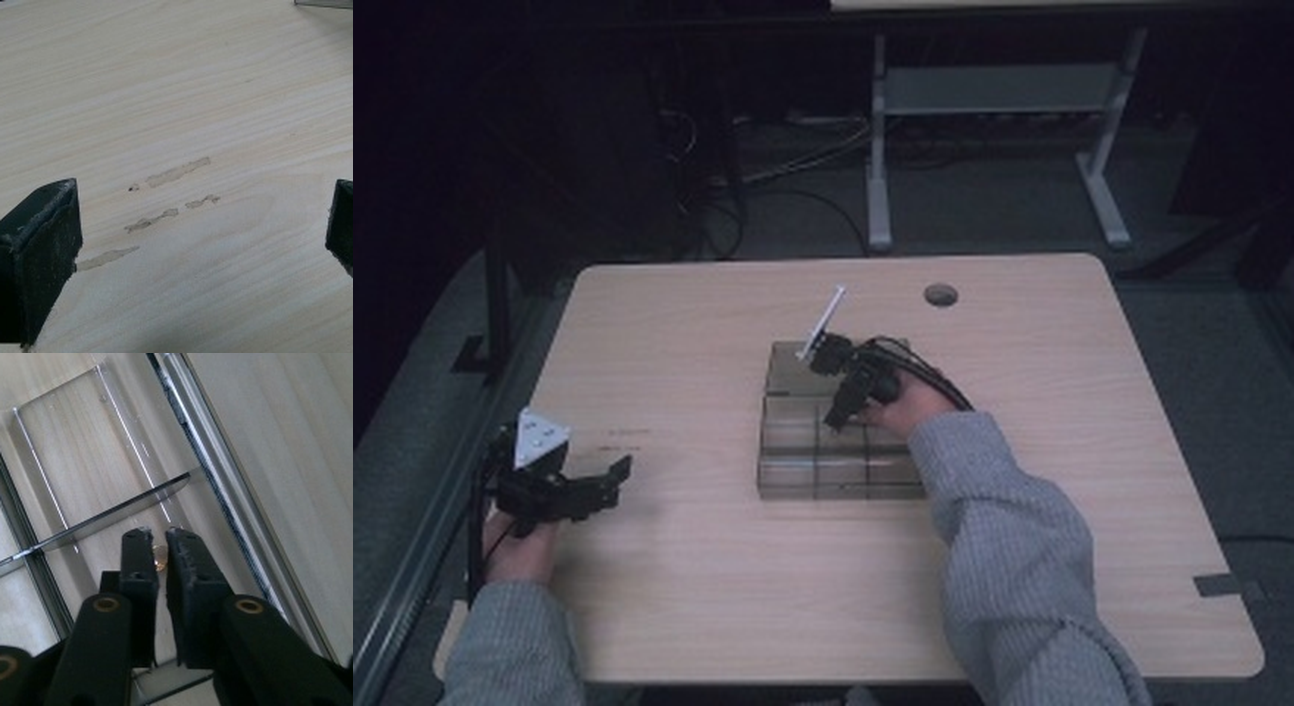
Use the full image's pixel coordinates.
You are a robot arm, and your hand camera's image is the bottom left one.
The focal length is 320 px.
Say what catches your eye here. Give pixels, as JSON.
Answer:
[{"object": "small amber bead", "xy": [157, 559]}, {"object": "clear divided organizer", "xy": [35, 463]}]

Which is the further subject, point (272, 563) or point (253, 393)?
point (253, 393)

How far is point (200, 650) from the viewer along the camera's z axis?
0.253ft

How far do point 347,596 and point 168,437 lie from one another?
89 mm

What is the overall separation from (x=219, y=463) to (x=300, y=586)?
0.065m

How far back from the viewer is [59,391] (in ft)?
0.402

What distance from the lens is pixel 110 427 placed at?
123 mm

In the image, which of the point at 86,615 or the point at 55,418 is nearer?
the point at 86,615

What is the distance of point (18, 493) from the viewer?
0.120 m

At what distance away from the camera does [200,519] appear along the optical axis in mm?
125

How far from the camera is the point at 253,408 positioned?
126 millimetres

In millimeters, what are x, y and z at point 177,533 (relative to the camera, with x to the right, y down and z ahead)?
(0, 1, 96)

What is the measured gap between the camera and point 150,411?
12.4 centimetres

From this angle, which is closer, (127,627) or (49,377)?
(127,627)

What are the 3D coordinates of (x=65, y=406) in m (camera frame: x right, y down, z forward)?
(-0.044, -0.049, 0.123)

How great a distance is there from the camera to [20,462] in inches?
4.78

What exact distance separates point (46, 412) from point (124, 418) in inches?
1.26
